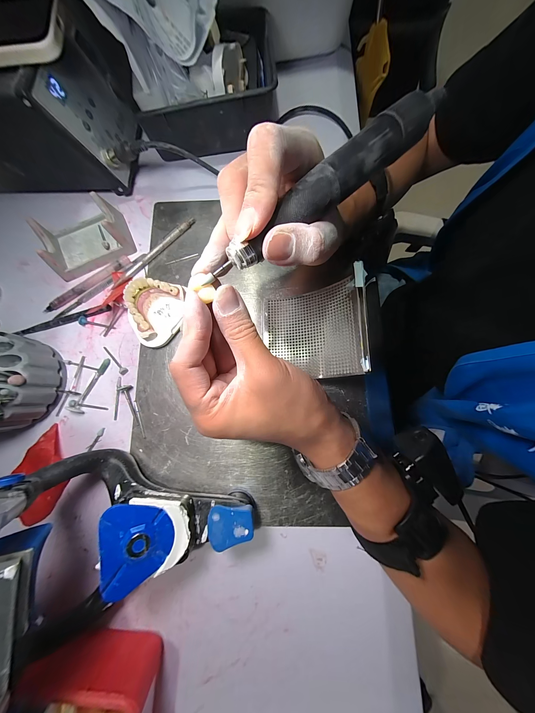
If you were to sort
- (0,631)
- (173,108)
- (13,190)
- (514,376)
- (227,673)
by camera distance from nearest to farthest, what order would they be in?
(0,631), (514,376), (227,673), (173,108), (13,190)

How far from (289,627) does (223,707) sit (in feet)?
0.279

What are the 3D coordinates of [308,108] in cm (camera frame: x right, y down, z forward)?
(6.0, -35.6, 32.3)

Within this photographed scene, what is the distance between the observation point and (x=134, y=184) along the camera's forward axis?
1.039ft

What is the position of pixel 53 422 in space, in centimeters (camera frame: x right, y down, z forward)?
(-24.7, 7.7, 26.0)

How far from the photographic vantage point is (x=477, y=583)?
0.168 metres

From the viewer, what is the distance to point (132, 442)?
25.4 cm

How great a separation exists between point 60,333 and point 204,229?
226 mm

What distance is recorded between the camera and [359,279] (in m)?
0.198

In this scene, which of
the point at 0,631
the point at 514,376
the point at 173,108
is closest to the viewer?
the point at 0,631

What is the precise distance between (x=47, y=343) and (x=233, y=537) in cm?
30.7

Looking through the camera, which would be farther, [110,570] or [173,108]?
[173,108]

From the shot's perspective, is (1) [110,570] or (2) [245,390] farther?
(1) [110,570]

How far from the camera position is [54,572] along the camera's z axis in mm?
230

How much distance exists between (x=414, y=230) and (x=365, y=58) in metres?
0.292

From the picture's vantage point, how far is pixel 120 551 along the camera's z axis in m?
0.176

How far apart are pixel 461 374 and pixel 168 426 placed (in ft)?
1.029

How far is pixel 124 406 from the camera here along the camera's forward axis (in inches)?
10.31

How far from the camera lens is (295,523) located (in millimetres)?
233

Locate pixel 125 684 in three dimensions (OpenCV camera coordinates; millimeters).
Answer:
(-108, 250, 171)

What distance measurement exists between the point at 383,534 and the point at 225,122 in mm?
460

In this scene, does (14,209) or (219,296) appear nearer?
(219,296)

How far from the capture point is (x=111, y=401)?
26.3 centimetres
